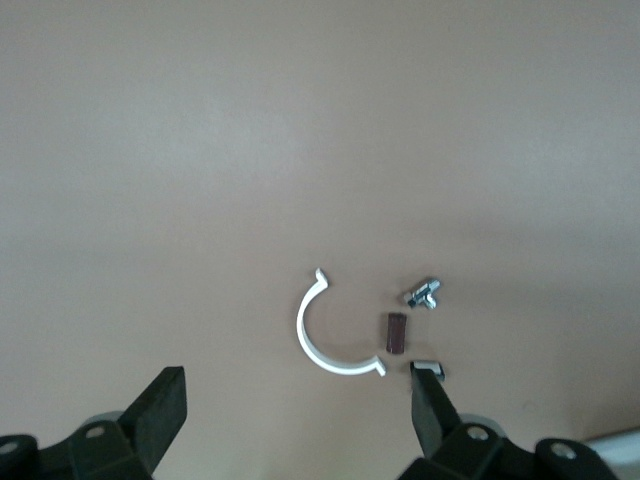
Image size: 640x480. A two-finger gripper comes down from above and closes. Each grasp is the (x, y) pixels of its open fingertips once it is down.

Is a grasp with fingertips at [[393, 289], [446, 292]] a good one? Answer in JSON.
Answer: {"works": true}

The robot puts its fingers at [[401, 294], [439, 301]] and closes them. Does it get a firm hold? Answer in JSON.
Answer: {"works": true}

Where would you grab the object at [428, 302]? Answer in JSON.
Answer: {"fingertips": [[400, 303], [443, 277]]}

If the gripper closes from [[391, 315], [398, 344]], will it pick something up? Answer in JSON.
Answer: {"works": false, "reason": "too_narrow"}

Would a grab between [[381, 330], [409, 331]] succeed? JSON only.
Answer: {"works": true}

